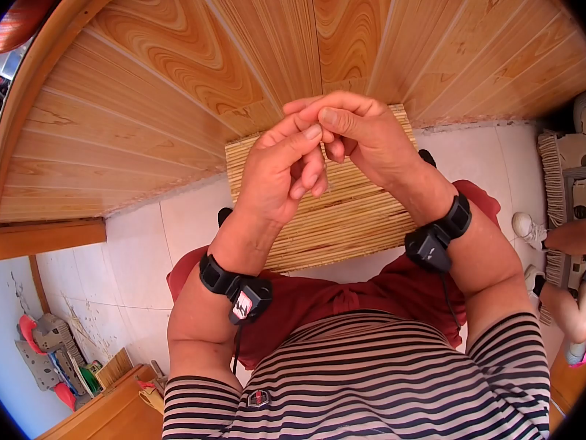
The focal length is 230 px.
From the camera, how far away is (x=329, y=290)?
44.1cm

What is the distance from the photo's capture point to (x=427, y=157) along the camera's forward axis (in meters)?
0.645

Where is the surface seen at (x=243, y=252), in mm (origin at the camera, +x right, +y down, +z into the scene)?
(-51, 34, 230)

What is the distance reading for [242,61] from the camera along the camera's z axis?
230mm

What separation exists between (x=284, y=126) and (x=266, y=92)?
17.3cm

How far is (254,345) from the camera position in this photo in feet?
1.232

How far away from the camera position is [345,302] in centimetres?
39.7

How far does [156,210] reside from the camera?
2.829ft

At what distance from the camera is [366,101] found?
0.181 meters

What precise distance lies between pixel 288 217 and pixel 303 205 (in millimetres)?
249

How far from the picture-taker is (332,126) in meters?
0.181

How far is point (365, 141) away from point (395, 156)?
3.1 centimetres

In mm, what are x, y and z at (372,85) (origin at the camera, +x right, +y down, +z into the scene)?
(152, -253, 352)

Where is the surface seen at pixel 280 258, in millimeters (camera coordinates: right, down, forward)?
(-29, 86, 504)

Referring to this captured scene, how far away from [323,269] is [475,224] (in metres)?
0.572

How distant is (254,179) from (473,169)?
2.873ft

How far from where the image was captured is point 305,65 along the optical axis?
0.268m

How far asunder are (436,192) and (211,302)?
0.280 metres
